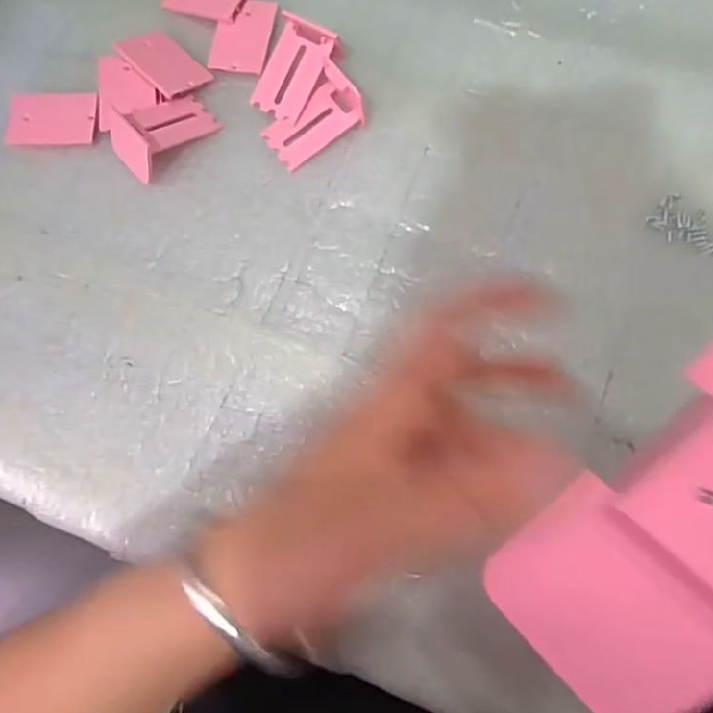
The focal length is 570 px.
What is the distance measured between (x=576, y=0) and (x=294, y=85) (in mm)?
195

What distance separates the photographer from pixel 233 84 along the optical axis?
36.1 centimetres

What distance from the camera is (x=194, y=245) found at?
336mm

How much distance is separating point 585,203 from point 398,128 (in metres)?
0.121

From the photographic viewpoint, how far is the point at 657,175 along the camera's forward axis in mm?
344

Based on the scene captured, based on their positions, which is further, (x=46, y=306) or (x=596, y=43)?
(x=596, y=43)

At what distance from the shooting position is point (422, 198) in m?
0.344

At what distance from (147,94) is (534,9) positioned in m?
0.257

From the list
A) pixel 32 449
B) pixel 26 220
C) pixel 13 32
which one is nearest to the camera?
pixel 32 449

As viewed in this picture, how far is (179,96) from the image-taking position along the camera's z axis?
356 mm

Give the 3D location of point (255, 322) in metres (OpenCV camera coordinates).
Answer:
(-0.059, -0.020, 0.327)

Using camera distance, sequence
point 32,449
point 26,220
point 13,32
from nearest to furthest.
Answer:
point 32,449
point 26,220
point 13,32

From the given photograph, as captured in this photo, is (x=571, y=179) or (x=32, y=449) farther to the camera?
(x=571, y=179)

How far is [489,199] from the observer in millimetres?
344

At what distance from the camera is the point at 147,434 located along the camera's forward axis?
0.312 meters

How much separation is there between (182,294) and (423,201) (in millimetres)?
154

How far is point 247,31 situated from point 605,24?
9.11 inches

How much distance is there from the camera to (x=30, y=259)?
33.7 centimetres

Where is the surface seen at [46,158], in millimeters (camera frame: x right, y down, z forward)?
(-197, -126, 350)

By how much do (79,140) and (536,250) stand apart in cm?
28.9

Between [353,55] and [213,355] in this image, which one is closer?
[213,355]

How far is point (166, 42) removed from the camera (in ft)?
1.196

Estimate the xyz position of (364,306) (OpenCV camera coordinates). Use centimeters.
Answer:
(0.4, -3.0, 33.0)
